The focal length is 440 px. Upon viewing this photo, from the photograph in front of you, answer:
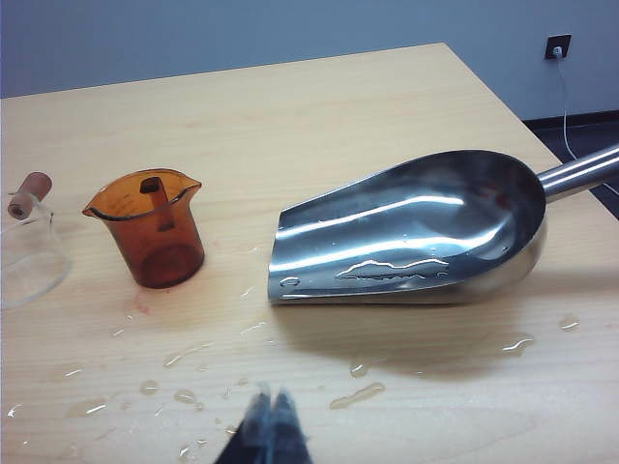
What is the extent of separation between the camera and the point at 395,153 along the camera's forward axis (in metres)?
0.403

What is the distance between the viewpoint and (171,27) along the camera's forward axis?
4.835 feet

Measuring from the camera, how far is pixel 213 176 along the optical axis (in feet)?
1.334

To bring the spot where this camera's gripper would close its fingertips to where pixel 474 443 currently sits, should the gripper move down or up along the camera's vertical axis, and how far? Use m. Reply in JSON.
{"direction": "down", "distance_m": 0.054}

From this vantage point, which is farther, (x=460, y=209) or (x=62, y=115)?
(x=62, y=115)

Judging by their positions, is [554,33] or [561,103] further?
[561,103]

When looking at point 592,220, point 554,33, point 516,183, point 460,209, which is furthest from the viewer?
point 554,33

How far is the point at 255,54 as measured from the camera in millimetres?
1563

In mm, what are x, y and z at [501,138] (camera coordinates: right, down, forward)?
(169, -83, 400)

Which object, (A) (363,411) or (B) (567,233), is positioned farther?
(B) (567,233)

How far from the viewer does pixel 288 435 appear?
8.2 cm

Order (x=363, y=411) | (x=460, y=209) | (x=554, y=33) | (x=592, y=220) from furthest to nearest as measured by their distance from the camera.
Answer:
(x=554, y=33) → (x=592, y=220) → (x=460, y=209) → (x=363, y=411)

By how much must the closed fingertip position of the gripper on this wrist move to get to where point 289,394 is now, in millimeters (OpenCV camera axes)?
(-4, 44, 122)

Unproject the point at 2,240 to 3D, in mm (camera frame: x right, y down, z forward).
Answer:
(-254, 8, 359)

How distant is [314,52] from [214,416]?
61.26 inches

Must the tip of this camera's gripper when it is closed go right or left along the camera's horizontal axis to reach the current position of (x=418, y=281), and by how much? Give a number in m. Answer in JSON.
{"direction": "right", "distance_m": 0.064}

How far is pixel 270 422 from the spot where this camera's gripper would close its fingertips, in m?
0.124

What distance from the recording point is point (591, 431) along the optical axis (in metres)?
0.187

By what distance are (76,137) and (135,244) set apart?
12.45 inches

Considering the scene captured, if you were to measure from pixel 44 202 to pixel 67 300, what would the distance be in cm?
15.2

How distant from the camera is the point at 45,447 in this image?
0.691 ft

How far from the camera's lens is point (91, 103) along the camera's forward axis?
60.2cm

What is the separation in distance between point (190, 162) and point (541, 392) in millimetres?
353

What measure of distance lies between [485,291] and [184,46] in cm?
154.4

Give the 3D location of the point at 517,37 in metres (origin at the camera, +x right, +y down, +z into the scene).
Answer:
(0.784, -0.748, 1.709)

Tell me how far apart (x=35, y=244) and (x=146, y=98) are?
1.027 ft

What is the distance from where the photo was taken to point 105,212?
0.903ft
